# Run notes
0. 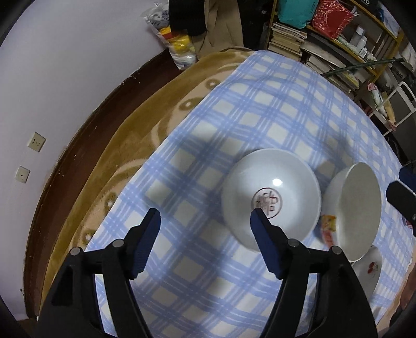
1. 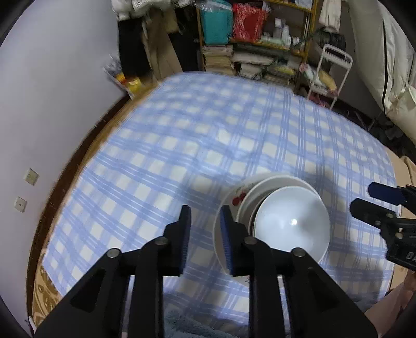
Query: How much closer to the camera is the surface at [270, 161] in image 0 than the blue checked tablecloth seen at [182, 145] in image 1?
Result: 5.8 in
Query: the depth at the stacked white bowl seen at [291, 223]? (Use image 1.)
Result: Approx. 6.9 in
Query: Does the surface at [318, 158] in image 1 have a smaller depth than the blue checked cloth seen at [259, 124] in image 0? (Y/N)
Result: N
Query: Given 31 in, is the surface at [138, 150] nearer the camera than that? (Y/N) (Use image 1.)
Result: Y
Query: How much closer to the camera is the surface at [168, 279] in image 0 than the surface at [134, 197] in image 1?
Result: 4.2 in
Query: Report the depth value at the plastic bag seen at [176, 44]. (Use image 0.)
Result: Approx. 27.2 in
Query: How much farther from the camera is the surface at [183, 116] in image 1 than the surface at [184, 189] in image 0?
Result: 6.0 in
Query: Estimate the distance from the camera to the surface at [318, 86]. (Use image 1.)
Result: Approx. 25.6 in
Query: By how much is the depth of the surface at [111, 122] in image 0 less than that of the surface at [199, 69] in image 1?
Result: 8.2 in
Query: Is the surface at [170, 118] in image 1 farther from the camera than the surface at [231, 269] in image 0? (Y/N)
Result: Y
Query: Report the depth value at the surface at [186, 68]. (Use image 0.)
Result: Approx. 34.0 in
